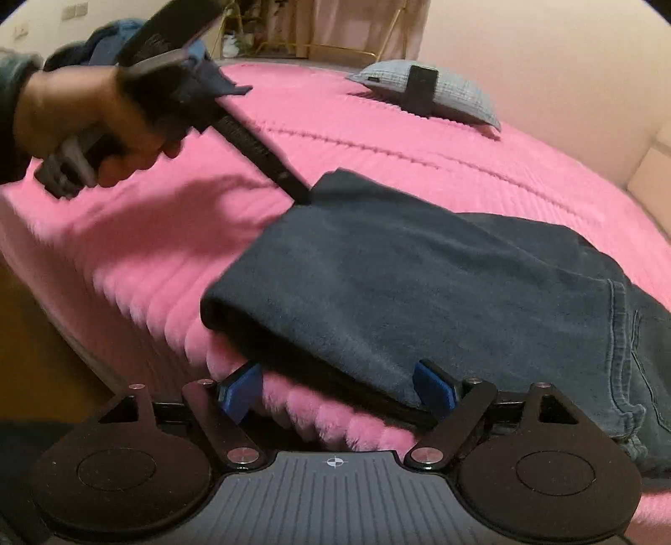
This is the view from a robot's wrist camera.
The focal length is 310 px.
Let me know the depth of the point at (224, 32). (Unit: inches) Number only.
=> 52.3
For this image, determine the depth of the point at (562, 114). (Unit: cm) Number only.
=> 92.6
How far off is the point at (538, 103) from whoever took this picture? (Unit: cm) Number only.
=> 94.8
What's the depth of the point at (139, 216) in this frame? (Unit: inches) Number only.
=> 8.6
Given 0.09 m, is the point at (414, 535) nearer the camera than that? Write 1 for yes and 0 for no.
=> 1
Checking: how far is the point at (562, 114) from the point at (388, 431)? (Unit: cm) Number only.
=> 151.7
